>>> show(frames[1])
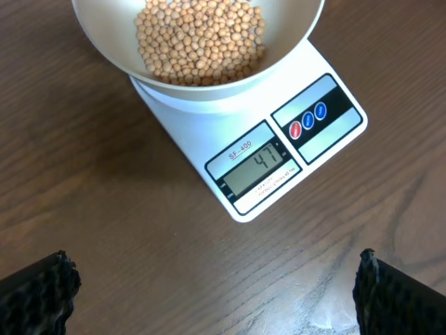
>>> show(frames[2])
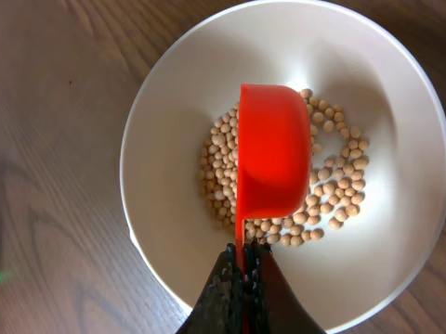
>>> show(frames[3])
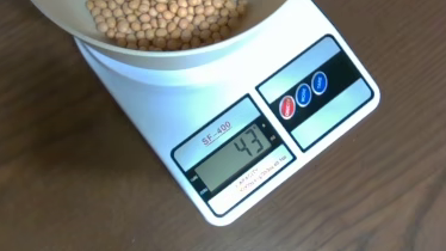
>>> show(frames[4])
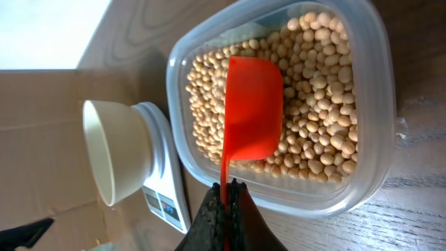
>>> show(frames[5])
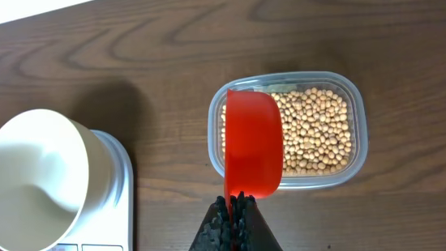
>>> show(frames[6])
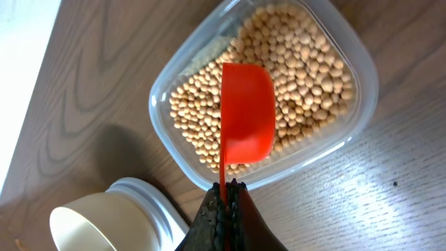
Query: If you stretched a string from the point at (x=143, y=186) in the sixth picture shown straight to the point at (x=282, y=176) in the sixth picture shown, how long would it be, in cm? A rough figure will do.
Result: 23 cm
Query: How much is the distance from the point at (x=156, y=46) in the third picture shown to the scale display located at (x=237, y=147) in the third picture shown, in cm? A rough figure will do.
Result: 8 cm
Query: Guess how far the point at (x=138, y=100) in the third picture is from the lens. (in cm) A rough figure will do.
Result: 26 cm
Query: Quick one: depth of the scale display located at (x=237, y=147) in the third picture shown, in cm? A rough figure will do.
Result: 26 cm
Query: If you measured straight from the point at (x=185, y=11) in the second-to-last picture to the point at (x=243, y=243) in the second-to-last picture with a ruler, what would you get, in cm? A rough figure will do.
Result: 41 cm
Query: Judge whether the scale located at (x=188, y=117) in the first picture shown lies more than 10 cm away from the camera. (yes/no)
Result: yes
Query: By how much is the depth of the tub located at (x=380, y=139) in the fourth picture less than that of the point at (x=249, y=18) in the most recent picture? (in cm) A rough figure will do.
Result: 7 cm
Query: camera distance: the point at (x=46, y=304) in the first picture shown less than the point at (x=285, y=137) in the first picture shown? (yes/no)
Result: yes
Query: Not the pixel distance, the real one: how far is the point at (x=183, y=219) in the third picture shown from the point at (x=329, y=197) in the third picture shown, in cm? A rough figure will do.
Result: 10 cm
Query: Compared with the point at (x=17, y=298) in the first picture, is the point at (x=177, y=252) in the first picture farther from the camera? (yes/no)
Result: yes
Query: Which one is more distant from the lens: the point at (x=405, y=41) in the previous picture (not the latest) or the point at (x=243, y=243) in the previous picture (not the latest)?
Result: the point at (x=405, y=41) in the previous picture (not the latest)
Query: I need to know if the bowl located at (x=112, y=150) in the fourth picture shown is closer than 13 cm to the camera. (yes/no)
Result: no
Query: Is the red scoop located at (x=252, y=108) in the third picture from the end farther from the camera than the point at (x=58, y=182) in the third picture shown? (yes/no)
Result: no
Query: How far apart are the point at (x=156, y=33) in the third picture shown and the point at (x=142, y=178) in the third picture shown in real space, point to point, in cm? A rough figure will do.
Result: 10 cm
